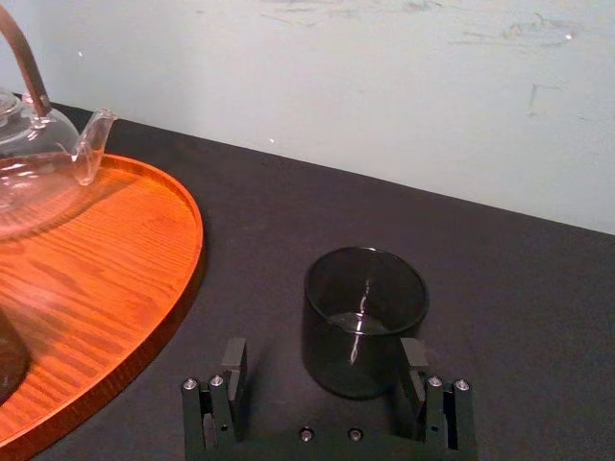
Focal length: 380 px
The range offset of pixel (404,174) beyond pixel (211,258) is 111 mm.
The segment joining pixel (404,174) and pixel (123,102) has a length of 395 mm.
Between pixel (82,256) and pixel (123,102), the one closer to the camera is pixel (82,256).
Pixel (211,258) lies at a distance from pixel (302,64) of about 229 mm.
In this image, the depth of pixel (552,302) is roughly 281 mm.
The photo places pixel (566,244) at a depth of 338 mm.
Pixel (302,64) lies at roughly 394 mm from the camera.
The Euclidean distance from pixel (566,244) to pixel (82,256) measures 412 mm.
